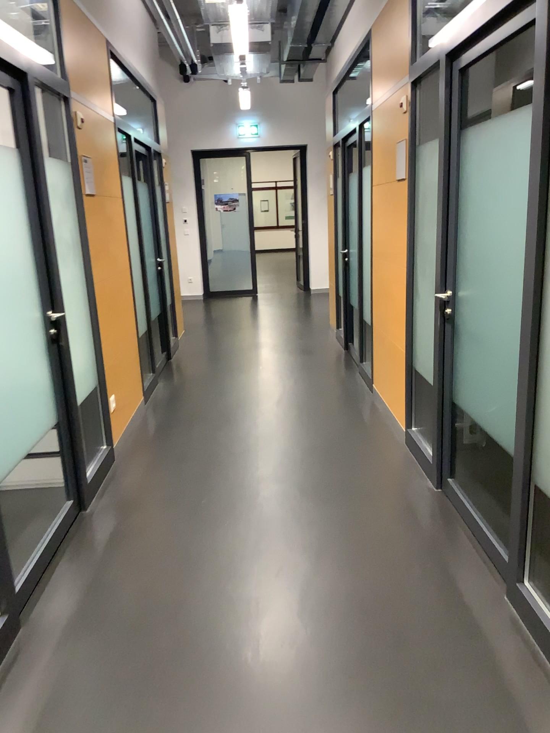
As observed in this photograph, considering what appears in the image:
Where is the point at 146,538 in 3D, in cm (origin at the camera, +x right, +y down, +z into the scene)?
(-58, 82, 280)

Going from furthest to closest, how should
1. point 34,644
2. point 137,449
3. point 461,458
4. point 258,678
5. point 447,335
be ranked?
1. point 137,449
2. point 461,458
3. point 447,335
4. point 34,644
5. point 258,678

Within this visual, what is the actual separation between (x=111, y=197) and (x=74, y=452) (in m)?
1.84

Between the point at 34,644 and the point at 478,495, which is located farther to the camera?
the point at 478,495

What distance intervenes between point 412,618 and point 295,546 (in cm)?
64

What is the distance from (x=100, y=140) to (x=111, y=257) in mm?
742

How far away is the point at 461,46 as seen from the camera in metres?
2.33

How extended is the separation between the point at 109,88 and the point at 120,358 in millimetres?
1827

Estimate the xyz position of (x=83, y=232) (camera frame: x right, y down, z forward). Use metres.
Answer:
(-1.13, -0.75, 3.64)

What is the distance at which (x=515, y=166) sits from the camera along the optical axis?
1984 mm

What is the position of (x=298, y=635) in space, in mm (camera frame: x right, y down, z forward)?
(83, 953, 2109)

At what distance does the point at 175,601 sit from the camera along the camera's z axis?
2.33 meters

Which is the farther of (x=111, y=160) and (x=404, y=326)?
(x=111, y=160)

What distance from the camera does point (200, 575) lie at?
249 centimetres

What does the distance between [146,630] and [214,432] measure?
200 centimetres

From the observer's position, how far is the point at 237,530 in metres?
2.84

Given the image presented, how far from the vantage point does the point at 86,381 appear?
11.2 ft

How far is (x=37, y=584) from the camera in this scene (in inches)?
97.0

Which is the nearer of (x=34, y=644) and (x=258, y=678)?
(x=258, y=678)

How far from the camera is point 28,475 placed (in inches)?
129

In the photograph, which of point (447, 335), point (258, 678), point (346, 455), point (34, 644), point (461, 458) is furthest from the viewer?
point (346, 455)

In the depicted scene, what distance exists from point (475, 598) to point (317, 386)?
9.34 ft

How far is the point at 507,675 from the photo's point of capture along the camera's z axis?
189 cm
